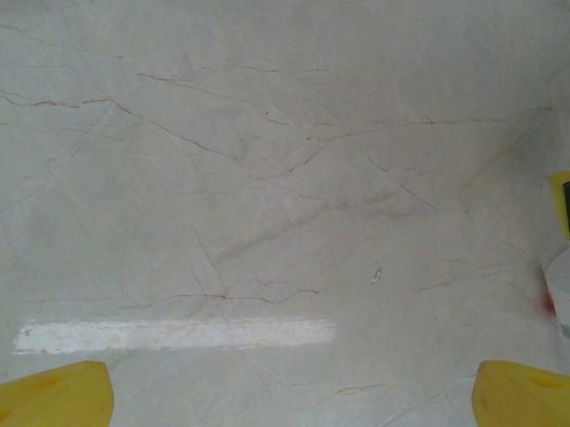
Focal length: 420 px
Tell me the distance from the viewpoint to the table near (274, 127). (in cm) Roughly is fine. about 20 centimetres
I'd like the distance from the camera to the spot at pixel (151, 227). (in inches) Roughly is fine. about 7 inches
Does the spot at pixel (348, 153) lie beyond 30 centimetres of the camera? nope
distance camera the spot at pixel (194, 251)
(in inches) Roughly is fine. about 8 inches
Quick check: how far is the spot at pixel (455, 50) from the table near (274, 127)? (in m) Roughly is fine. about 0.12 metres
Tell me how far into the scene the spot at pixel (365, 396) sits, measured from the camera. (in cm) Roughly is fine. about 25 centimetres
